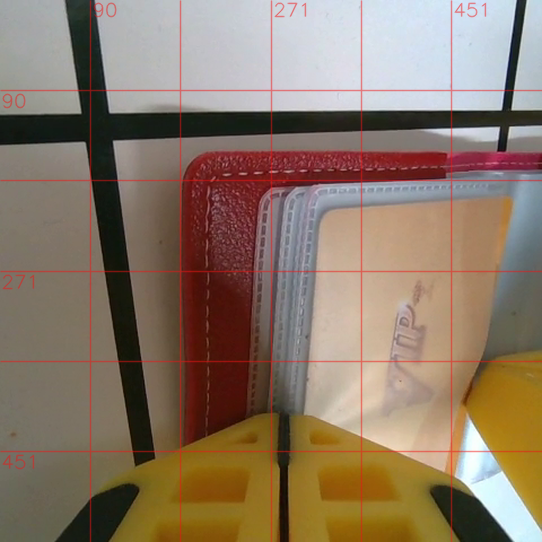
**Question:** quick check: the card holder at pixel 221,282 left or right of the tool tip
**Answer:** Pretty sure it's left.

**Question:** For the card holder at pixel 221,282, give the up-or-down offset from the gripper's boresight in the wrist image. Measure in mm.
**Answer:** I'd say 37 mm up.

